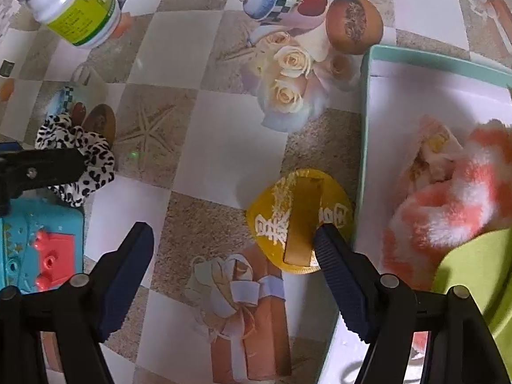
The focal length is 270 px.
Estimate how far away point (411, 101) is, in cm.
13.0
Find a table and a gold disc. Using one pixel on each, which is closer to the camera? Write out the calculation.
Table: at (208, 124), depth ~ 16.4 cm
Gold disc: at (297, 217), depth ~ 12.3 cm
Depths: 12.3 < 16.4
Answer: gold disc
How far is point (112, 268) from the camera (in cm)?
7.4
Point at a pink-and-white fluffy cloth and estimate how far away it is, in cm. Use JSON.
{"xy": [456, 195], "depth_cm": 7.2}
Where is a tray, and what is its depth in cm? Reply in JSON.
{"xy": [365, 107], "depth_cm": 11.2}
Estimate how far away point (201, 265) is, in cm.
14.8
